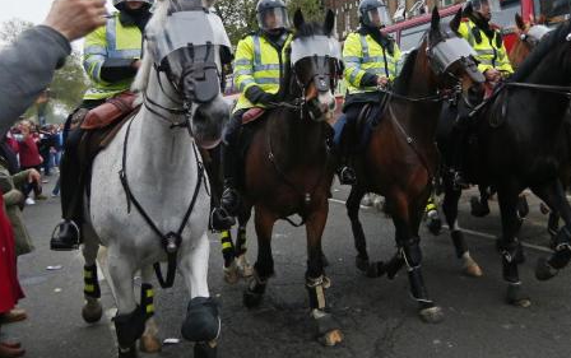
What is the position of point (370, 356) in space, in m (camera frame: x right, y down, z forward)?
(0.65, 1.30, 4.50)

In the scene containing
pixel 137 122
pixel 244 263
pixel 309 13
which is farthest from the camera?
pixel 309 13

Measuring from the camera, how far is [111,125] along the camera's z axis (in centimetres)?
423

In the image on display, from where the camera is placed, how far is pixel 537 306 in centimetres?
525

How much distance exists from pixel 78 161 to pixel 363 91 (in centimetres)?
293

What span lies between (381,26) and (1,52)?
5252 millimetres

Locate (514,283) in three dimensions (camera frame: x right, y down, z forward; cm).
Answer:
(211, 96, 530)

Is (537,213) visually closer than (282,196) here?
No

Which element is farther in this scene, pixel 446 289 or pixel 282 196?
pixel 446 289

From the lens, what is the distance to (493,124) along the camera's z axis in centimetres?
567

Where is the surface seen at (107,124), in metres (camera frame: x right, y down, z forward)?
(-1.20, -0.40, 4.18)

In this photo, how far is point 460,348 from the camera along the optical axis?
4483 mm

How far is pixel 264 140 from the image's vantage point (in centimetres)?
510

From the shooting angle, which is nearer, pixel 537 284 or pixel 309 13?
pixel 537 284

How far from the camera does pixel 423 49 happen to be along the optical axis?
512 centimetres

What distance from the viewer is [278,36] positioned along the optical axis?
565cm

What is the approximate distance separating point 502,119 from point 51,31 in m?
4.85

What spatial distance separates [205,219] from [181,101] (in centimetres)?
90

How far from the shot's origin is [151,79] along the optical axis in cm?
331

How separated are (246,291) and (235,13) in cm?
2389

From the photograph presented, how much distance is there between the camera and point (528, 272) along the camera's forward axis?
6278mm

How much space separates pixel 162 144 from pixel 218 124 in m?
0.72

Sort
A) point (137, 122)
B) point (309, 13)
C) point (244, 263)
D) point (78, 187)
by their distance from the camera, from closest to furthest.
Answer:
point (137, 122) → point (78, 187) → point (244, 263) → point (309, 13)
